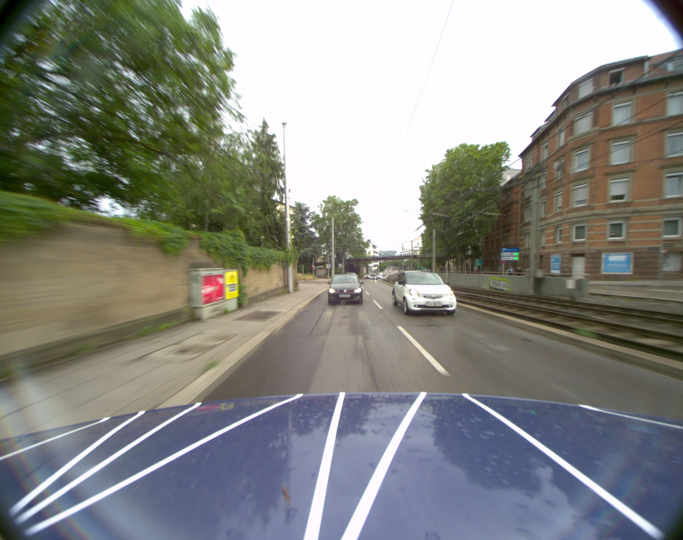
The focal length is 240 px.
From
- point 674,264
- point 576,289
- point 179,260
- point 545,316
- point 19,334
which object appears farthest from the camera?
point 674,264

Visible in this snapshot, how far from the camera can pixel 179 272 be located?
252 inches

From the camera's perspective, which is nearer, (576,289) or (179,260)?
(179,260)

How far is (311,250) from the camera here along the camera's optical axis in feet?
192

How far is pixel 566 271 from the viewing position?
2411 centimetres

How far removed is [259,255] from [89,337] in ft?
23.6

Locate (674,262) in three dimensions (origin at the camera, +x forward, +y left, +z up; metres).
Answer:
(20.33, -28.11, 0.87)

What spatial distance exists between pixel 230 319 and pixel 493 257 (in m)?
53.3

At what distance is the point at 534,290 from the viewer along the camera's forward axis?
1498 cm

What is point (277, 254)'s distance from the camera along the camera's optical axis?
45.6ft

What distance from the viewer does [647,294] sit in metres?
13.5

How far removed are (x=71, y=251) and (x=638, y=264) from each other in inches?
1370

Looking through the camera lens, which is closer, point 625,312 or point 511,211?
point 625,312

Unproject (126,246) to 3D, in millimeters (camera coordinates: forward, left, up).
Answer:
(4871, 4397, 531)

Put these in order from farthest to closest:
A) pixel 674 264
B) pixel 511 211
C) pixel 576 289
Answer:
pixel 511 211, pixel 674 264, pixel 576 289

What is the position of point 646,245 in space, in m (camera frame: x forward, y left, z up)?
(20.78, -26.33, 2.37)

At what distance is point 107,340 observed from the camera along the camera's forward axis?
14.7 feet

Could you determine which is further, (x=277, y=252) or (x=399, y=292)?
(x=277, y=252)

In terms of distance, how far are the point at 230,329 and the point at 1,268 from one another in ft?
12.7

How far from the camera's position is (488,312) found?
9.29m

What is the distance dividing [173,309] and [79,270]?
228 cm

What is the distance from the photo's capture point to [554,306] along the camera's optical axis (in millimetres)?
10161

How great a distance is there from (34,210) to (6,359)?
208 centimetres
